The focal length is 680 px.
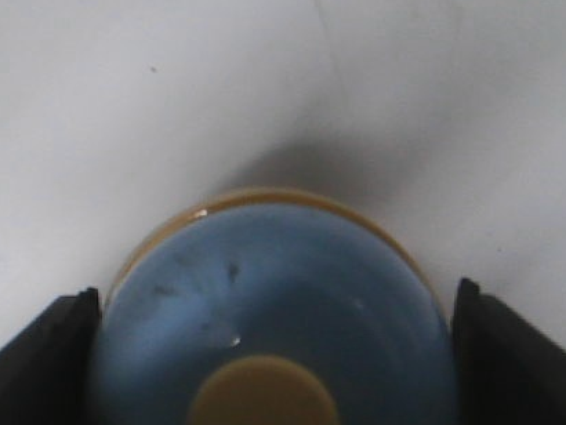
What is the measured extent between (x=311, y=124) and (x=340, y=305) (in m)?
0.086

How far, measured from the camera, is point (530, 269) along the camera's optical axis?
170 mm

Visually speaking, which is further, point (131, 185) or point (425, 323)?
point (131, 185)

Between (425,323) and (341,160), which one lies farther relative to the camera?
(341,160)

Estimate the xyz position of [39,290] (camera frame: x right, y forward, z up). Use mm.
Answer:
(-59, 165, -19)

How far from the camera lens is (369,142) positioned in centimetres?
17.0

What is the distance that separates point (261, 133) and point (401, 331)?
0.087 metres

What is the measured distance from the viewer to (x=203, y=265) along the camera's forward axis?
0.093 metres

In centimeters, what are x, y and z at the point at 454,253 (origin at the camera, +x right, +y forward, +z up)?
(4.3, 16.9, -1.0)

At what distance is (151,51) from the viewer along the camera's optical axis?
0.556 feet

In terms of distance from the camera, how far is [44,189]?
0.166 meters

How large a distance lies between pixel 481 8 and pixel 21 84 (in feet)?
0.387

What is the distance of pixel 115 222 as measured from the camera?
0.166 metres

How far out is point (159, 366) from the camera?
0.090 m

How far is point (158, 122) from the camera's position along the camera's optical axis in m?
0.168

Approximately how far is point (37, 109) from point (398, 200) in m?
0.093

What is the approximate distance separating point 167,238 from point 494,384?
0.169 ft

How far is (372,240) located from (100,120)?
0.093 m

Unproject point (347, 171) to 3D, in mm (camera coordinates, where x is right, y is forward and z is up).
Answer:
(16, 169, 10)

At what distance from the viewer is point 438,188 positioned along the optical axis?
17.0 cm
